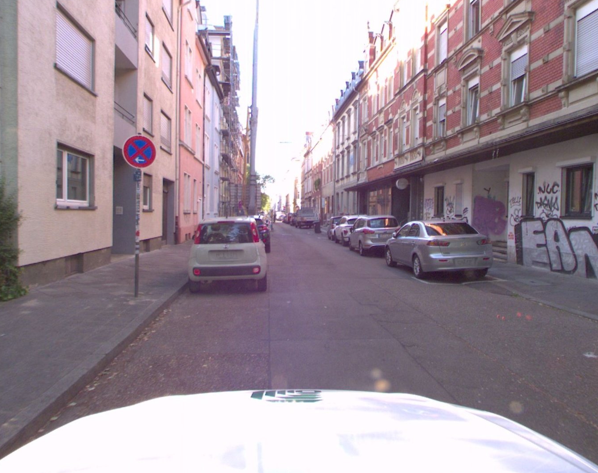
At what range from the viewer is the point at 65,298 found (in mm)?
7116

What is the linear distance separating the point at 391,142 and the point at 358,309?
2241 cm

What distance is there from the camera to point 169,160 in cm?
1863

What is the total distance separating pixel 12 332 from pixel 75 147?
538 centimetres

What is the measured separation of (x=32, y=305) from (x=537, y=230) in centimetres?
1250

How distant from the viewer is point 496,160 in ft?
49.2

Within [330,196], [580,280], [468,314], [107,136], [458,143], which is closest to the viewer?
[468,314]

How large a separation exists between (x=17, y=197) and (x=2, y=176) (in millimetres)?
408

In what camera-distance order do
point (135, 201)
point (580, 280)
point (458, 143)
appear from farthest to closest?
point (458, 143)
point (135, 201)
point (580, 280)

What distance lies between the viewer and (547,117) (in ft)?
39.8

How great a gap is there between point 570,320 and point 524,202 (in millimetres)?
7196

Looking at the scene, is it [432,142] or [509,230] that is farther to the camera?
[432,142]

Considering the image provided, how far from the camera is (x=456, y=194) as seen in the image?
1778 centimetres

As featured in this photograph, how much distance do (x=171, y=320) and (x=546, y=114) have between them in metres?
11.5

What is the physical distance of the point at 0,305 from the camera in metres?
6.28

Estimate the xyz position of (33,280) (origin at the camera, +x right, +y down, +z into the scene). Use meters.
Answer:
(-4.87, 0.80, 7.69)

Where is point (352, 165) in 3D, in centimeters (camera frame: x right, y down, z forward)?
(471, -631, 3882)

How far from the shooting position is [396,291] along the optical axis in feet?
29.1

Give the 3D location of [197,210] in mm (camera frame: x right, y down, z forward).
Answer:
(-6389, -1603, 26575)

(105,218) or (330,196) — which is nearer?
(105,218)

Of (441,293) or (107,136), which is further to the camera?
(107,136)

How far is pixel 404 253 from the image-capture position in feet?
40.0

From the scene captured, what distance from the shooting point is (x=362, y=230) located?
17153 mm
